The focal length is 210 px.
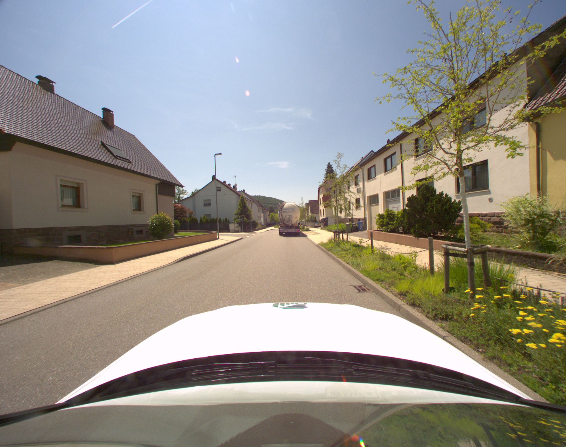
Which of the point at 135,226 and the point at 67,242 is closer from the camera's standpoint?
the point at 67,242

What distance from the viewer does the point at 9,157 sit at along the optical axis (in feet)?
26.7

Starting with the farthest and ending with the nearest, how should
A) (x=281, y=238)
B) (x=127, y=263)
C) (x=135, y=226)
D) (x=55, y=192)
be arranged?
(x=281, y=238)
(x=135, y=226)
(x=55, y=192)
(x=127, y=263)

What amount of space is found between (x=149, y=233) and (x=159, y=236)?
3019 mm

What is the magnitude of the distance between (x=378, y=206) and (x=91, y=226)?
864 inches

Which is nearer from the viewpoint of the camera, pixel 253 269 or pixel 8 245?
pixel 253 269

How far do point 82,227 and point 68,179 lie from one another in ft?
7.83

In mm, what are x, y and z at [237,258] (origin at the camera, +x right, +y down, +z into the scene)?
(-2215, 1611, 9481)

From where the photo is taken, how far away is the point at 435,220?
937 centimetres

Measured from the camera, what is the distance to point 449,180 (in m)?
11.3

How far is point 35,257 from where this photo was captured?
26.3 ft

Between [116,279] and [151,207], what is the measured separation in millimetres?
11804

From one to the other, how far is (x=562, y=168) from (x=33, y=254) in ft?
61.9

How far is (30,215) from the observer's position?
8693mm

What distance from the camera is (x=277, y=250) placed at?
1218 centimetres

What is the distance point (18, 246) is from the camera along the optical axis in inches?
323

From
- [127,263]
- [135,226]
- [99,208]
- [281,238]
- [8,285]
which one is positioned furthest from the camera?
[281,238]

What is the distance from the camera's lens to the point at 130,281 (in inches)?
233

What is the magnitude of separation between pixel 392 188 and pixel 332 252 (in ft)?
36.8

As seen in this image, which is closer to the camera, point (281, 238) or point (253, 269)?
point (253, 269)

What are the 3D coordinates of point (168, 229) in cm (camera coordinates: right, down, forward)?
(-775, 45, 1391)

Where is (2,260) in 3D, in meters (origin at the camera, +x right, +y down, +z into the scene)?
(-9.84, 1.29, 7.32)

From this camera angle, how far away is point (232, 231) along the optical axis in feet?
115
